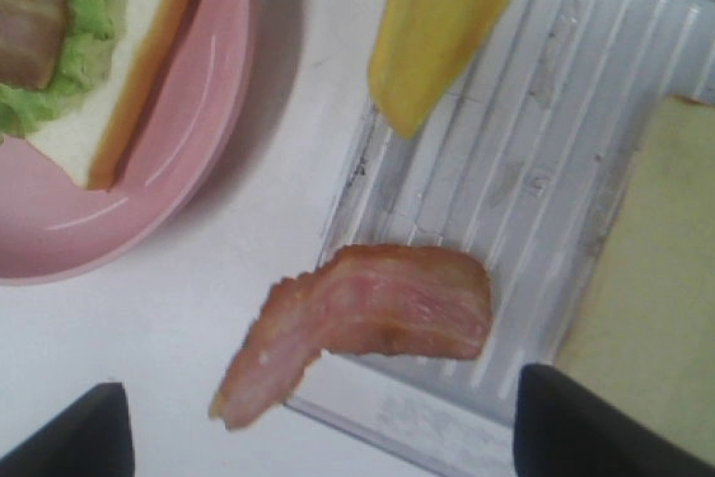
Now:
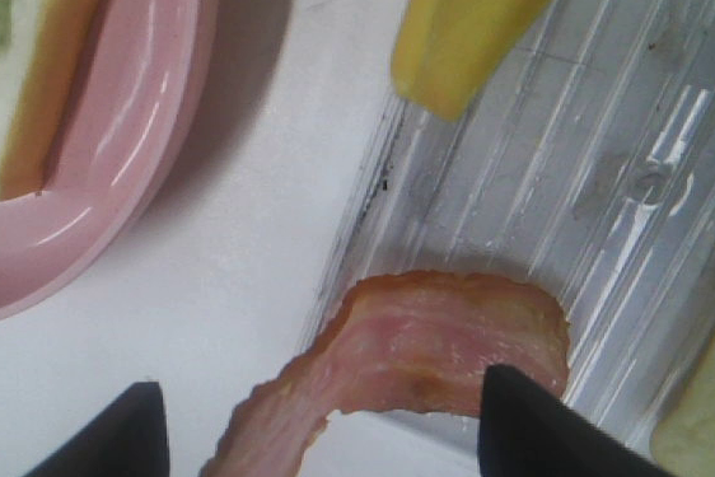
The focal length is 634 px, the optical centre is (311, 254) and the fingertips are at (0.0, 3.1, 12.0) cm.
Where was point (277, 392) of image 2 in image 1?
[294, 293]
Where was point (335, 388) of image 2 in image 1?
[327, 326]
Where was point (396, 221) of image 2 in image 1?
[370, 211]
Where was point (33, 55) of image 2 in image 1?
[124, 86]
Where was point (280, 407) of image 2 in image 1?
[296, 306]
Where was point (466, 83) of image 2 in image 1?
[415, 113]
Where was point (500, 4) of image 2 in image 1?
[434, 58]
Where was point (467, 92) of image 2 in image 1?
[416, 119]
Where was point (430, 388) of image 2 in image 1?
[395, 336]
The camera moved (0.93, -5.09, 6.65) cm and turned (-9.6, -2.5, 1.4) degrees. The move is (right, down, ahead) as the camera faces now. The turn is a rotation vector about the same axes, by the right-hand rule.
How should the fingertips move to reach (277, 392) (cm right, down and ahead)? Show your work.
Same point in image 1: (294, 293)
Lens distortion: small
Without the rotation = (294, 293) rotated by (9.6, 2.5, -1.4) degrees = (321, 187)
Shift in y = 187 − 392 = -205 px
Pixels from centre = 187 − 254 = -67 px
Depth = (focal length × move down − pixels from centre × move ahead) / shift = (634 × (-5.09) − (-67) × 6.65) / (-205) = (-3227.06 − (-445.55)) / (-205) = -2781.51 / (-205) = 13.6 cm
Right of the camera = (x − centre x) × depth / focal length = (277 − 311) × 13.6 / 634 = -0.7 cm
Down from the camera = (y − centre y) × depth / focal length = (392 − 254) × 13.6 / 634 = 3.0 cm
From the fingertips = (right, down, depth) − fingertips = (-0.7, 3.0, 13.6) − (0.0, 3.1, 12.0) = (-0.7, -0.1, 1.6) cm
Between the fingers? no
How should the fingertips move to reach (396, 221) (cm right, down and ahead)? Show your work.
Same point in image 1: (370, 211)
Lens distortion: small
Without the rotation = (370, 211) rotated by (9.6, 2.5, -1.4) degrees = (398, 100)
Shift in y = 100 − 221 = -121 px
Pixels from centre = 100 − 254 = -154 px
Depth = (focal length × move down − pixels from centre × move ahead) / shift = (634 × (-5.09) − (-154) × 6.65) / (-121) = (-3227.06 − (-1024.1)) / (-121) = -2202.96 / (-121) = 18.2 cm
Right of the camera = (x − centre x) × depth / focal length = (396 − 311) × 18.2 / 634 = 2.4 cm
Down from the camera = (y − centre y) × depth / focal length = (221 − 254) × 18.2 / 634 = -0.9 cm
From the fingertips = (right, down, depth) − fingertips = (2.4, -0.9, 18.2) − (0.0, 3.1, 12.0) = (2.4, -4.0, 6.2) cm
Between the fingers? no
